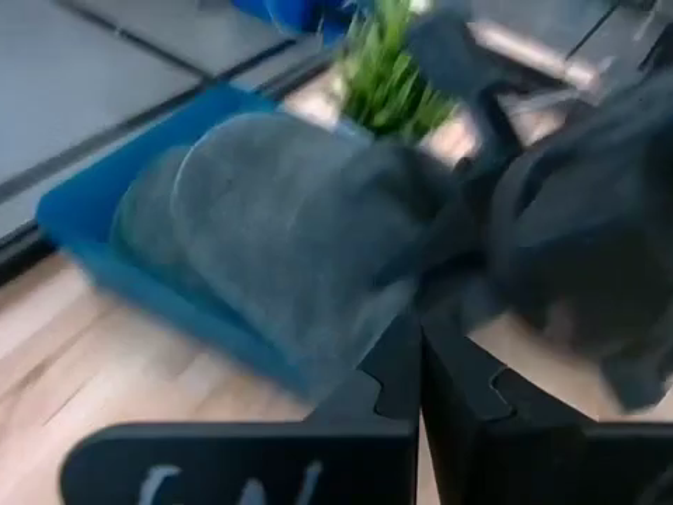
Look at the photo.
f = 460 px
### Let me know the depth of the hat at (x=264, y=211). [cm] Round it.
25 cm.

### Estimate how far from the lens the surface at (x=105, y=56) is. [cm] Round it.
210 cm.

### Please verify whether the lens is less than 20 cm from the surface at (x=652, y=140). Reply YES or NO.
YES.

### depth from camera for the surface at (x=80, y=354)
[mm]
295 mm.

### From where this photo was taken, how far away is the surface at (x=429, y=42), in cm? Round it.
16 cm.

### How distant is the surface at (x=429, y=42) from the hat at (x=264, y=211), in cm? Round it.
13 cm.

